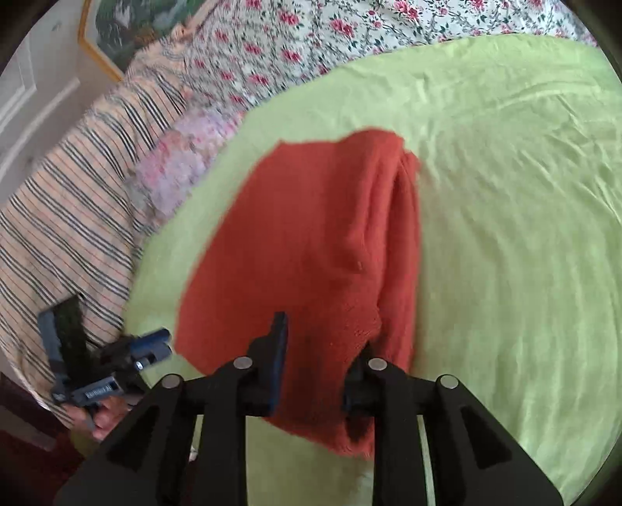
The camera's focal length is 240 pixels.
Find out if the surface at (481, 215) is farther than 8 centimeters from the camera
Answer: yes
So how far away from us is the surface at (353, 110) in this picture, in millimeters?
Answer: about 347 millimeters
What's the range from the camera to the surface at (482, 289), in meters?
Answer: about 0.118 meters
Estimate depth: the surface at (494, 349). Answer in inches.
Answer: about 3.7 inches
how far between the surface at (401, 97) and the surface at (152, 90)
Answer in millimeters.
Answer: about 769 millimeters
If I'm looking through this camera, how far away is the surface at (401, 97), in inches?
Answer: about 11.5 inches
